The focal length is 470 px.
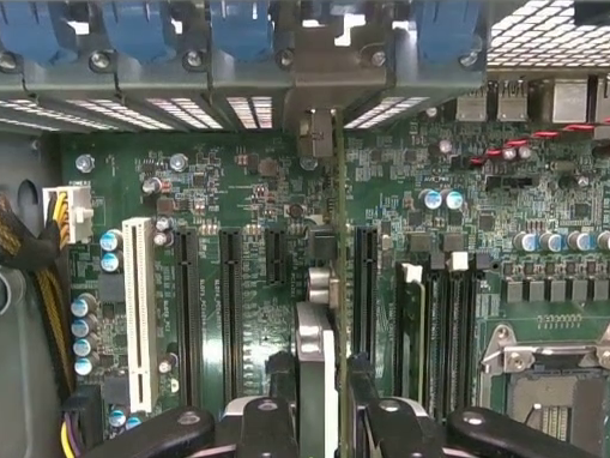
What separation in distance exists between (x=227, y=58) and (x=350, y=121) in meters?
0.08

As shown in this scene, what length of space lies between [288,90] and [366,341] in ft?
0.47

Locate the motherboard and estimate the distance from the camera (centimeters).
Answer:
(236, 211), 21.5 centimeters

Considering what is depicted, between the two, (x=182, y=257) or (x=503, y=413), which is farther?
(x=503, y=413)

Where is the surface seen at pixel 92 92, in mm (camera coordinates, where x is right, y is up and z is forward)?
(-49, 31, 107)

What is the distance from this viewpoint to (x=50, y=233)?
0.551ft

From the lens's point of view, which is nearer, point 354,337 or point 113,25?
point 113,25

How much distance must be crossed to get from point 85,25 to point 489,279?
0.20 metres

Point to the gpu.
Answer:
[320, 403]

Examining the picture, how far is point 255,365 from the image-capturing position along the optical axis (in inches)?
8.81

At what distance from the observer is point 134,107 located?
128 millimetres

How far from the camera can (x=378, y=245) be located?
0.701 ft

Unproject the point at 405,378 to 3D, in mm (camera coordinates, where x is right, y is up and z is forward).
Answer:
(47, -70, 224)

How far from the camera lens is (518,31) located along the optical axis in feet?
0.45

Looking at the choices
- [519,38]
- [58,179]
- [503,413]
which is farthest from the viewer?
[503,413]

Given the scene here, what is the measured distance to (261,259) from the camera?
8.63 inches

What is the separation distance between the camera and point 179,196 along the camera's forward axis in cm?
21.3

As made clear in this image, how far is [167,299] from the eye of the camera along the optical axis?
0.22 meters
